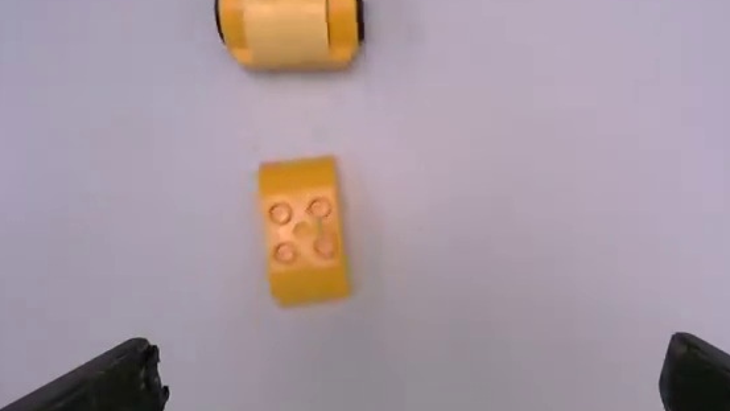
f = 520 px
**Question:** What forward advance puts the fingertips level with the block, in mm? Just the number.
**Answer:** 109

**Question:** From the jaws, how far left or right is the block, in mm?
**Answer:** left by 43

